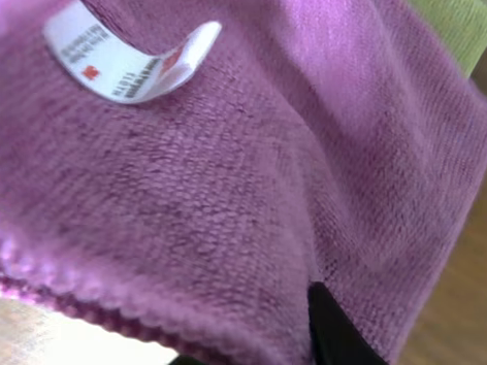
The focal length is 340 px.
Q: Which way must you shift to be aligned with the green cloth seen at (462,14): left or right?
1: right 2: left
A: 1: right
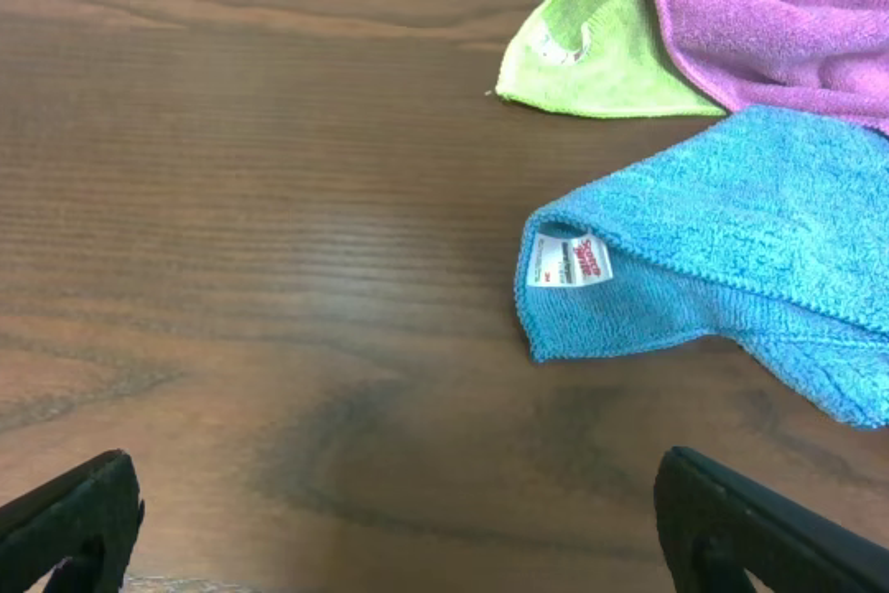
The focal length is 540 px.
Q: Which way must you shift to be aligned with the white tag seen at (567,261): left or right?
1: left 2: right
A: 2: right
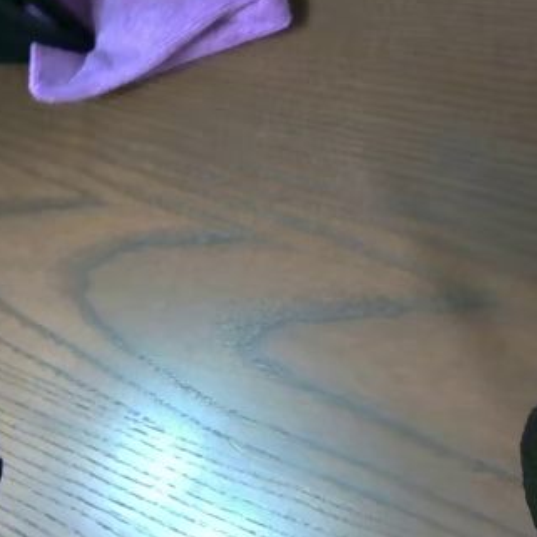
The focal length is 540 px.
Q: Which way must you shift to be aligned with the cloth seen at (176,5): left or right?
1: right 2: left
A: 2: left
